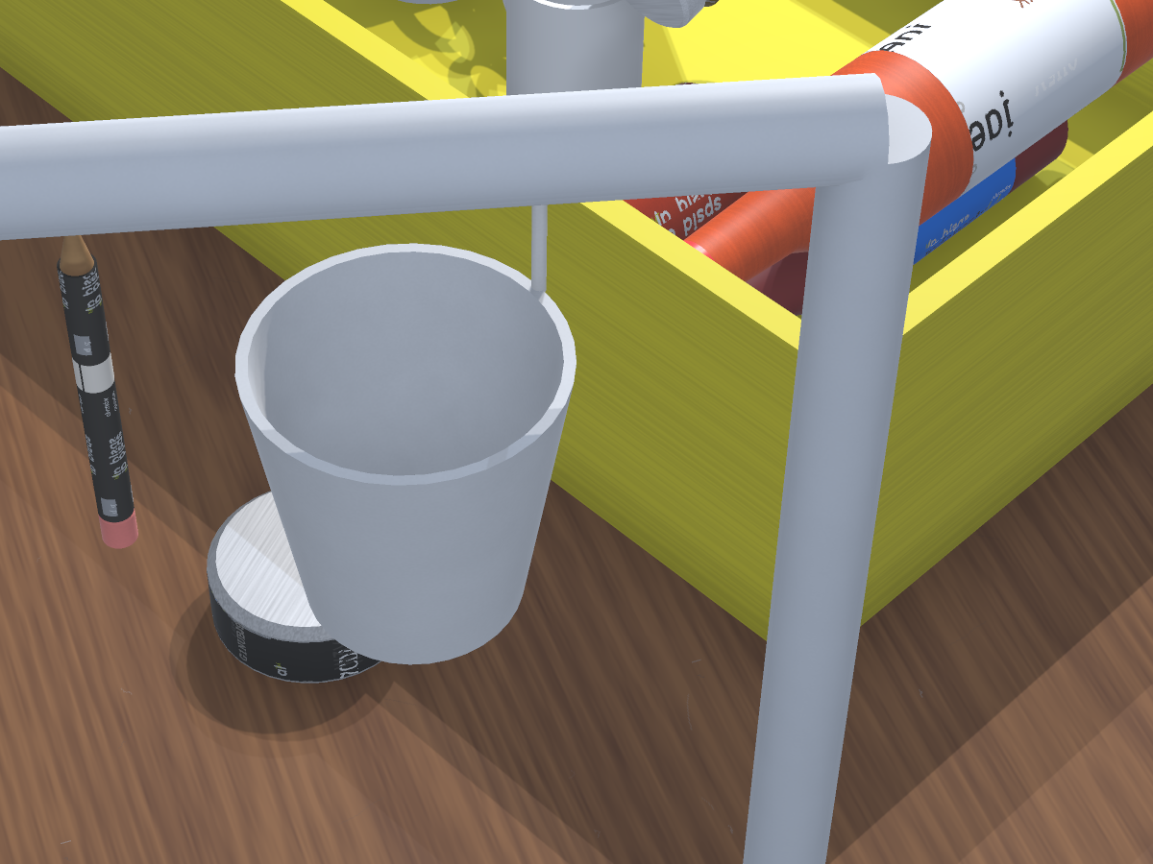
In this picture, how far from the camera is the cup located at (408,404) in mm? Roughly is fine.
699 millimetres

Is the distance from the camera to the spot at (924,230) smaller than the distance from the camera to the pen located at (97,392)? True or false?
false

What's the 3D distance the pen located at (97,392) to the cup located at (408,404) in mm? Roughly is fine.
82 millimetres

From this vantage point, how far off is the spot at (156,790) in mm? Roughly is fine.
1062 millimetres

